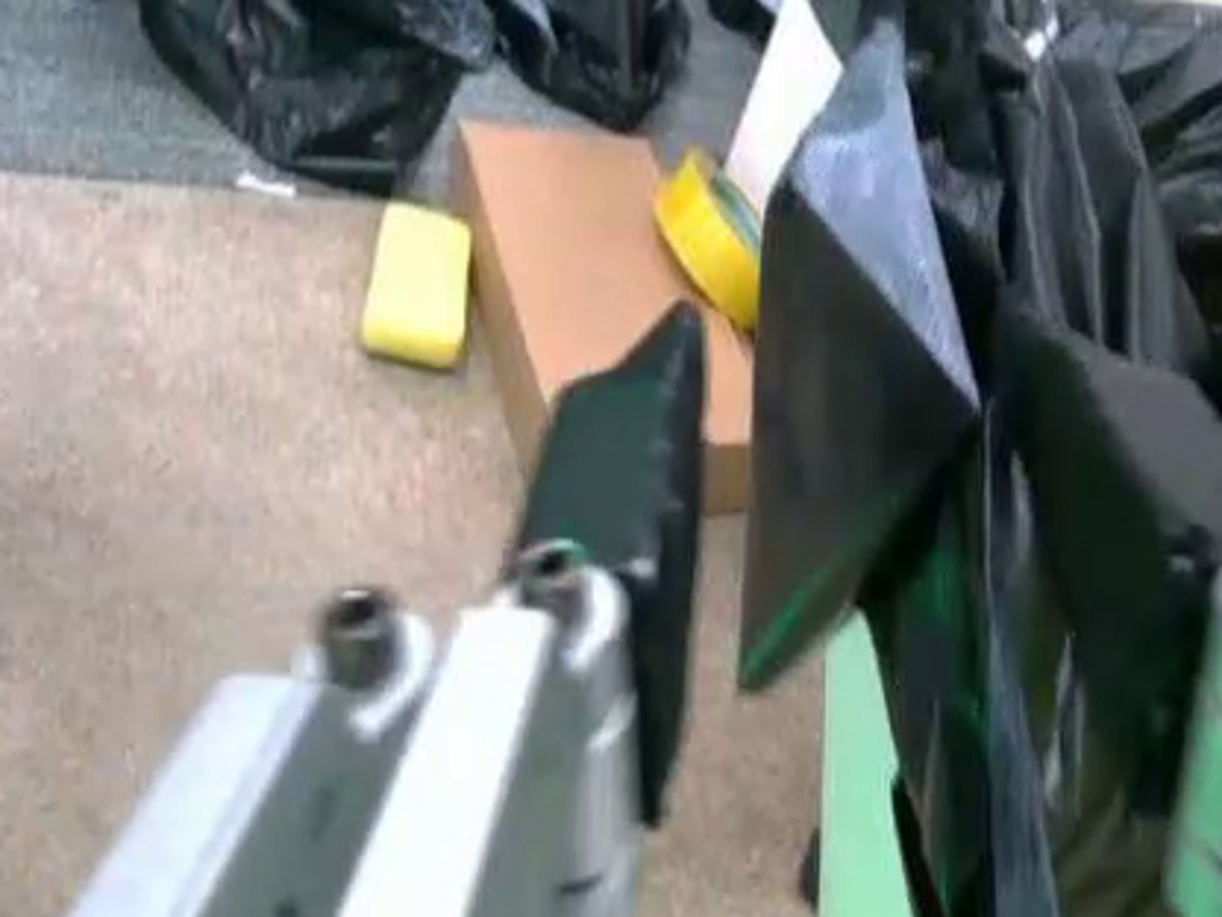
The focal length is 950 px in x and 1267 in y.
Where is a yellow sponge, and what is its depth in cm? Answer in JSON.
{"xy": [424, 251], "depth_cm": 70.0}
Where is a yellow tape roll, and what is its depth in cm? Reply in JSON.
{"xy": [706, 221], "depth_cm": 76.0}
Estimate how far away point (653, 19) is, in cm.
104.1
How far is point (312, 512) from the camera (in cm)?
56.9
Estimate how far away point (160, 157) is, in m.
0.689
